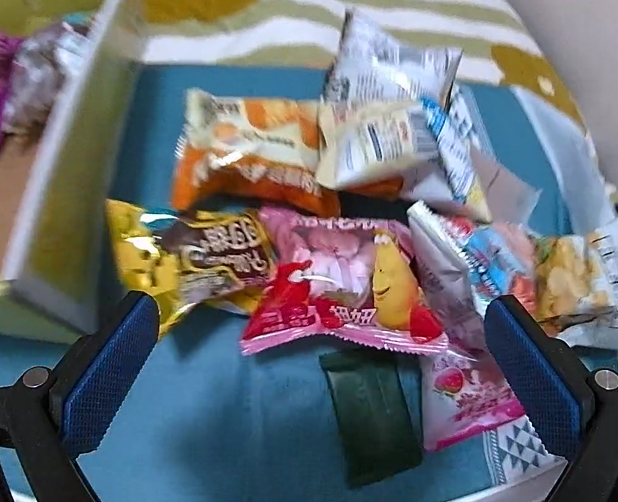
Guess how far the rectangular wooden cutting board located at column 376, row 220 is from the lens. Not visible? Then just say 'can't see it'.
can't see it
How far does the camera sit from the spot at column 149, row 138?
~0.294 meters
What's the length of the vector from the spot at column 214, row 438 to the spot at column 285, row 333?
~0.091 meters
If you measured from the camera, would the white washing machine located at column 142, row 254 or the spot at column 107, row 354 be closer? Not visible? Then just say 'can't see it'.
can't see it
distance camera the brown bag located at column 37, row 82
Not visible? Then just say 'can't see it'.
~0.236 meters
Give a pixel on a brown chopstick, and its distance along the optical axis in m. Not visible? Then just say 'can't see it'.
can't see it
